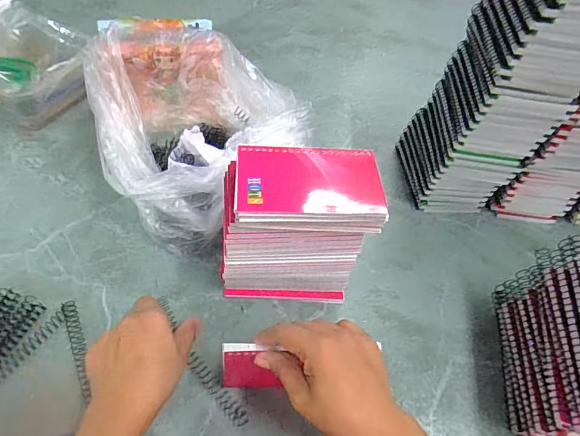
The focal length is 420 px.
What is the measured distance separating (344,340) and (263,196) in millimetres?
134

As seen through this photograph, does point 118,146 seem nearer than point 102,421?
No

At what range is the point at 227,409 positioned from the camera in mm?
378

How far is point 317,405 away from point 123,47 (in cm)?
47.3

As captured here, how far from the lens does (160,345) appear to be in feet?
1.139

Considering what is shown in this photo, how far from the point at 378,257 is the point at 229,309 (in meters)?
0.188

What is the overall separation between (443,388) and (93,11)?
33.03 inches

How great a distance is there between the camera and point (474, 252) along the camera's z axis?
529 millimetres

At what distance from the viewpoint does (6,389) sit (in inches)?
14.57

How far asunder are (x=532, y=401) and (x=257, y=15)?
80.7 cm

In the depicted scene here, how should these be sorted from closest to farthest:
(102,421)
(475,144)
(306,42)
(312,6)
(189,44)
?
(102,421), (475,144), (189,44), (306,42), (312,6)

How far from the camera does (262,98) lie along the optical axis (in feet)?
1.735

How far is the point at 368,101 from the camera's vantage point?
69.1 cm

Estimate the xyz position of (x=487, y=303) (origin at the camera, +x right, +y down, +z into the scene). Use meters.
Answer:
(0.221, 0.095, 0.469)

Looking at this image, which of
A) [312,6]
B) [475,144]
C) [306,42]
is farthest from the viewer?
[312,6]

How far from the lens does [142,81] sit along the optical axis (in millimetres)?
559

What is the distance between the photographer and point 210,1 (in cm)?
87.9

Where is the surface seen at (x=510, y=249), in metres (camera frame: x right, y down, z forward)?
(0.286, 0.041, 0.542)

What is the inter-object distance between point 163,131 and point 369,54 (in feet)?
1.421

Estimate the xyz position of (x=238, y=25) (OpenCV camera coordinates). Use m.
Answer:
(-0.102, -0.375, 0.819)

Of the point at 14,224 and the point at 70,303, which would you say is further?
the point at 14,224

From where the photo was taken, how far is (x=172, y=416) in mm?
371

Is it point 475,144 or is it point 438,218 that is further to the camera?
point 438,218
